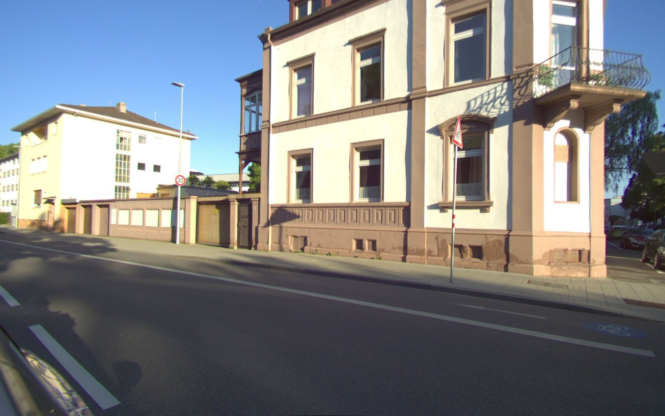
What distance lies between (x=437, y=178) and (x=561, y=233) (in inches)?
143

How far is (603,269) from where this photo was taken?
31.2 ft

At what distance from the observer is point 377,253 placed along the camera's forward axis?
1195 cm

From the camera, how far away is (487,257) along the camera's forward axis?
32.5ft

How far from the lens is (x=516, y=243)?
9502 millimetres

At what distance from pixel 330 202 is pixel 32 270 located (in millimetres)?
9170

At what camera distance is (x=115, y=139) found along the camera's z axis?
110ft

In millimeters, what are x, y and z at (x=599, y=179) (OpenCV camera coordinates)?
(7628, -737, 9678)

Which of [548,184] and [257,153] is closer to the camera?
[548,184]

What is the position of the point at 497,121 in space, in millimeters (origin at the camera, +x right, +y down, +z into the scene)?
(4905, -2377, 9954)

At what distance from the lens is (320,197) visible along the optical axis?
1360 cm

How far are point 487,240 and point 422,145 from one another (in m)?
3.50

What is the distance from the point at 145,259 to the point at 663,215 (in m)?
79.7

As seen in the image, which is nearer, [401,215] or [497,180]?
[497,180]

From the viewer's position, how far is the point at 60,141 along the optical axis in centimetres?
3039

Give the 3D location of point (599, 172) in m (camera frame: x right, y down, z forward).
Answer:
(7.64, -0.93, 9.71)

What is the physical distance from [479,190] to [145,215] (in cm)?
1948

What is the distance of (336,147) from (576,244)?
26.8 feet

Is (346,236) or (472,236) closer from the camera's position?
(472,236)

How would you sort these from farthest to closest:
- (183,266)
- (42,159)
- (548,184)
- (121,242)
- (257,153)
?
(42,159) > (121,242) > (257,153) > (183,266) > (548,184)

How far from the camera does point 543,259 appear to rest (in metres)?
9.24

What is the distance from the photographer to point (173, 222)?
19.8m

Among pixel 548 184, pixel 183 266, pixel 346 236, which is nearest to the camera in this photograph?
pixel 548 184
